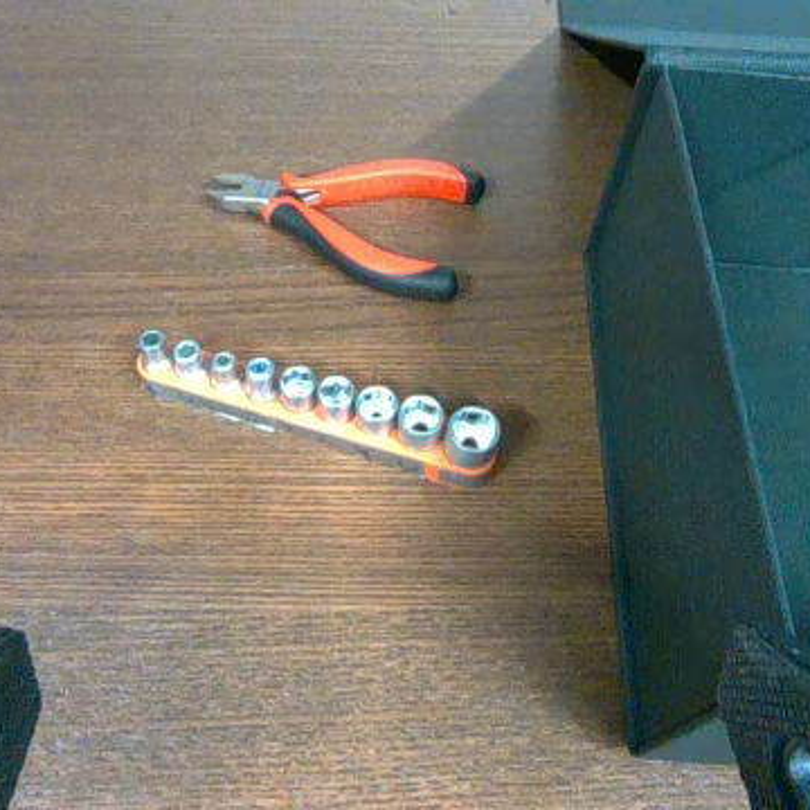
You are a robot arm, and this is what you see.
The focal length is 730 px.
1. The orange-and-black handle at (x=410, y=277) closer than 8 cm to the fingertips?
No
